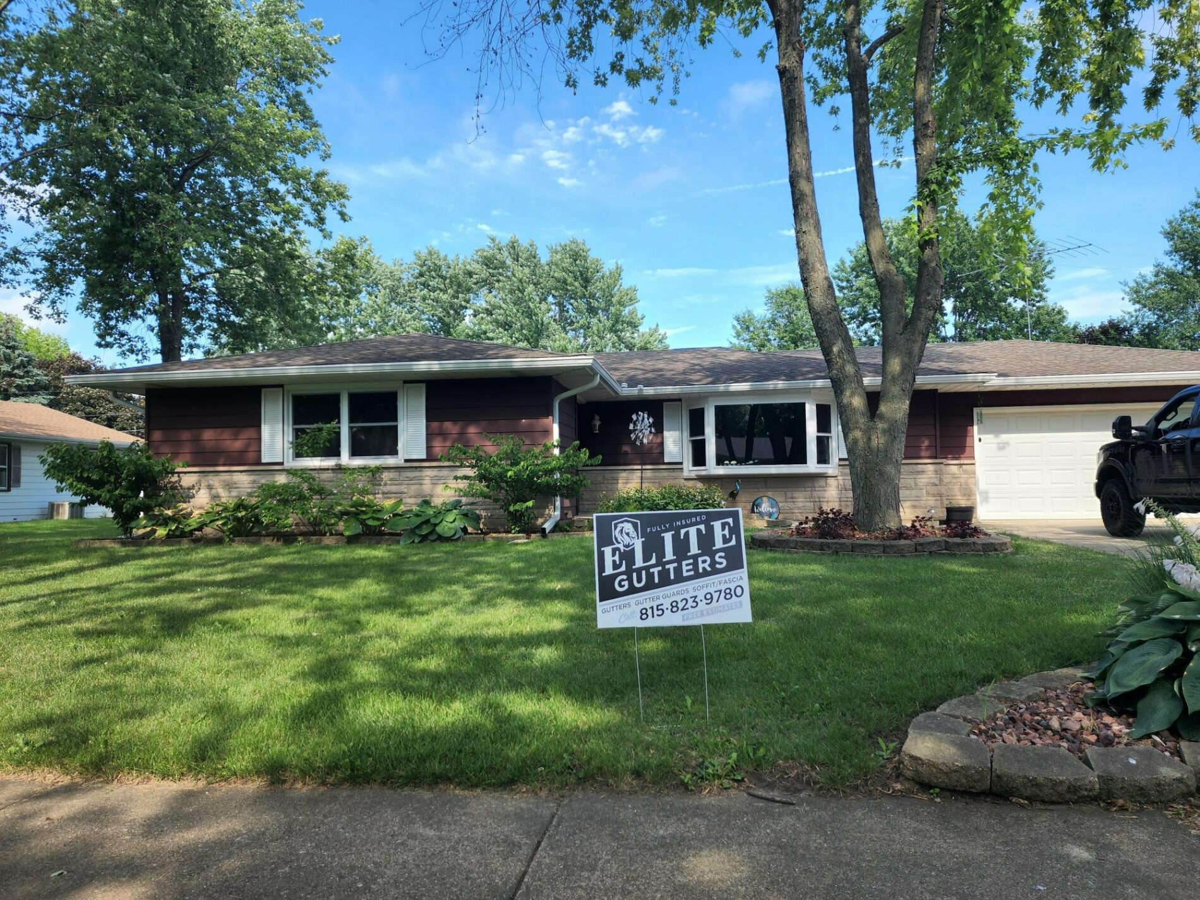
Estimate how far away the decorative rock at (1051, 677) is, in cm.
351.8
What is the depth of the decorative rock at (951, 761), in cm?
270.3
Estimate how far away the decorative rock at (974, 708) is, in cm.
314.3
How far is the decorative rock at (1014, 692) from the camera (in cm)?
334.8
